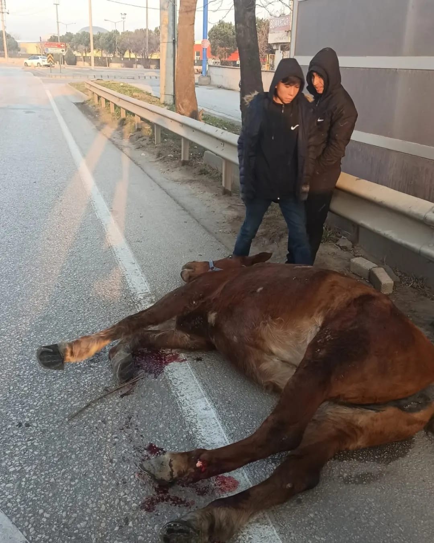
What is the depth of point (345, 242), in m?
5.418
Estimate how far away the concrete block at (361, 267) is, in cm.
454.3
